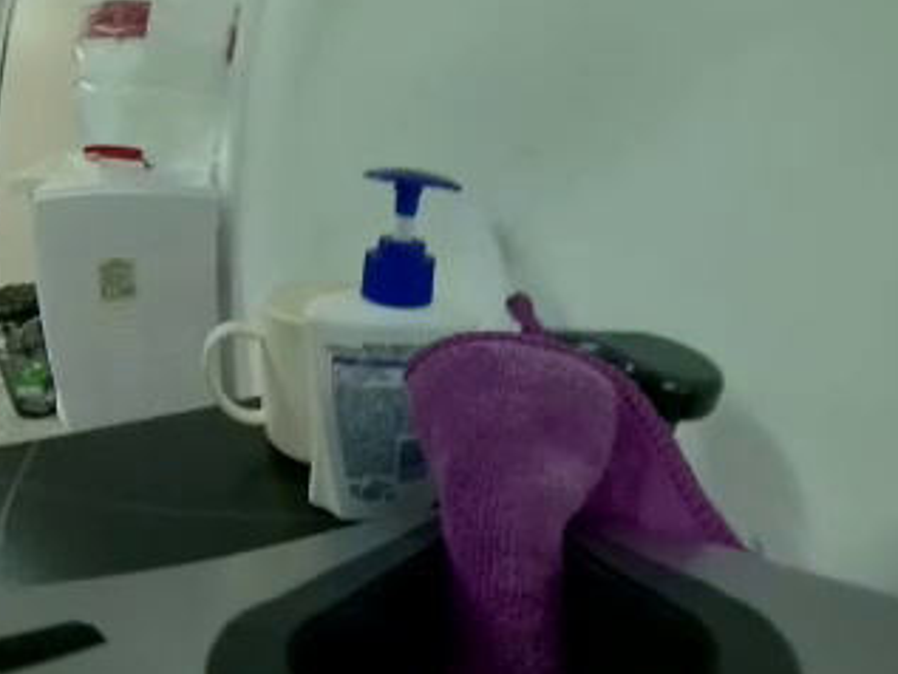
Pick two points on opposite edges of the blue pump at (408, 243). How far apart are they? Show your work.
Actual size ≈ 5.4 cm
Edge pixels: (405, 308), (412, 172)
Apparent size = √((412 − 405)² + (308 − 172)²) = 136 px
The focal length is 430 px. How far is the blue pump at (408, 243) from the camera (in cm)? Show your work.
Depth = focal length × actual size / apparent size = 430 × 5.4 / 136 = 17.1 cm
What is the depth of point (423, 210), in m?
0.242
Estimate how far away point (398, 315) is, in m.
0.168
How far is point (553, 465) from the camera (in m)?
0.092
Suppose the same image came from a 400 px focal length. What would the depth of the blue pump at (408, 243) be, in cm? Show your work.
Depth = focal length × actual size / apparent size = 400 × 5.4 / 136 = 15.9 cm
